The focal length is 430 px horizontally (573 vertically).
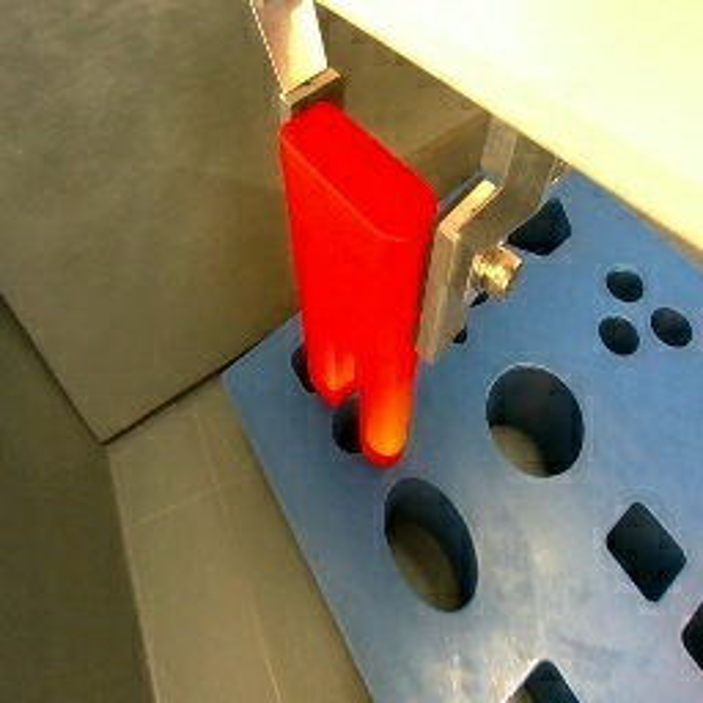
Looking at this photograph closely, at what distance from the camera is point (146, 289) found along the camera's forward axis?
253 mm

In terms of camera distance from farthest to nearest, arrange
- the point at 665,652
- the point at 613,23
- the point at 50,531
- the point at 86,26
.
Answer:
the point at 86,26
the point at 50,531
the point at 665,652
the point at 613,23

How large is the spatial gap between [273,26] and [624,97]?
0.315 feet

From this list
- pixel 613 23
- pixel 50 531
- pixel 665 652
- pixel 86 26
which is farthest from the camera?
pixel 86 26

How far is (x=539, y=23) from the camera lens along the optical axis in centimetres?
7.0

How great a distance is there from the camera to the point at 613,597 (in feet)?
0.535

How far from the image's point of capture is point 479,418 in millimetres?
198

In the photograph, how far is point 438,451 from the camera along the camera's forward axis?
7.59 inches

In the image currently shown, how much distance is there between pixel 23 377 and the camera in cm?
22.6

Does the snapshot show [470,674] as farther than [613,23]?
Yes

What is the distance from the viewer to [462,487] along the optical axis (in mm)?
185

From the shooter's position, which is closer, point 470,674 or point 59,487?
point 470,674

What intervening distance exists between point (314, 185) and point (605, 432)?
156mm

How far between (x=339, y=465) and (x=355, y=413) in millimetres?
28

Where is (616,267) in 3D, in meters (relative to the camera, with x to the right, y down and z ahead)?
(0.147, -0.035, 0.229)

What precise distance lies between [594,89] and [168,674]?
23.9 centimetres

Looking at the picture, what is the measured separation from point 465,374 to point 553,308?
5.6 centimetres

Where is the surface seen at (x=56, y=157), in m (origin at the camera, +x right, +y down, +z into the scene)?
(-0.155, -0.080, 0.231)

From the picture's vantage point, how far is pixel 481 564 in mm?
171

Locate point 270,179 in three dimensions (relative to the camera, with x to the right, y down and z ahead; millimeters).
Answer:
(-45, -81, 266)

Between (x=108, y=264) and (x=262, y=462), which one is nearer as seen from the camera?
(x=262, y=462)

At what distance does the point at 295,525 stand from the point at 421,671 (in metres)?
0.065

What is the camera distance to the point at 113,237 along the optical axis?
24.4cm
